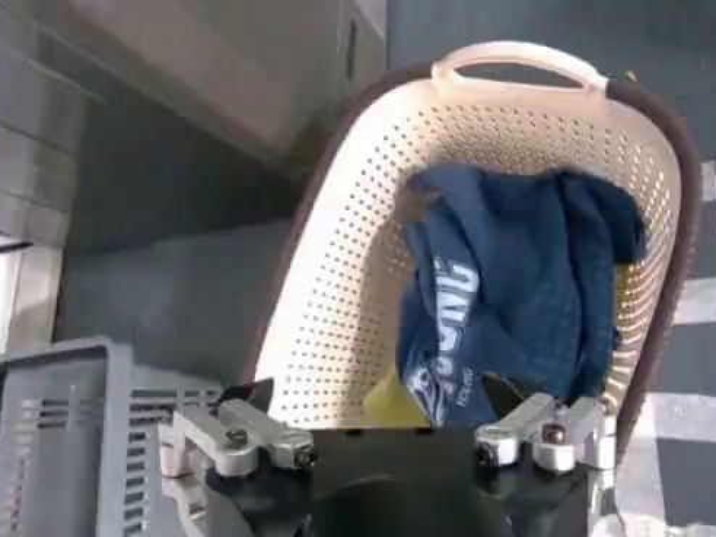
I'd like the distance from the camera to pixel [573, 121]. 41.0 centimetres
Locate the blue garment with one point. [506, 294]
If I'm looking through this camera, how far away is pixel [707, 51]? 53.3 centimetres
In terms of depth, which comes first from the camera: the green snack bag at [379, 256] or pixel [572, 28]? Not in view
